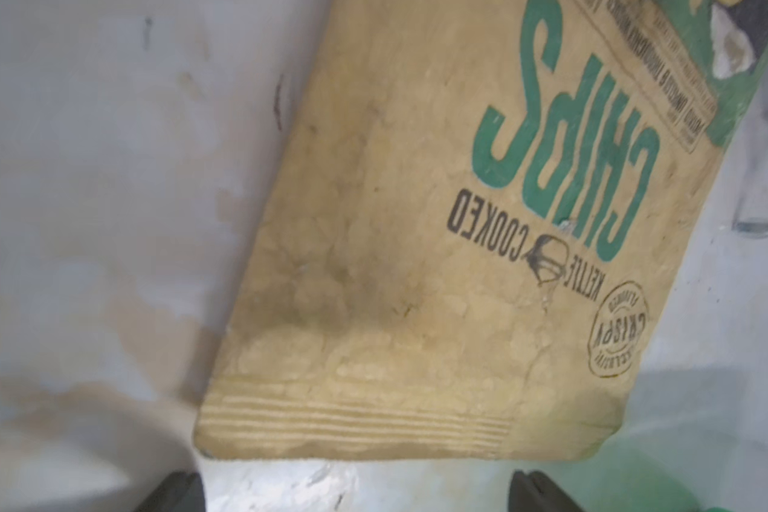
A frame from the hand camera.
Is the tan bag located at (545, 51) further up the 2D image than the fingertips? yes
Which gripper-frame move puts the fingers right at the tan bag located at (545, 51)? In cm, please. 5.7 centimetres right, then 8.4 centimetres up, then 6.5 centimetres forward
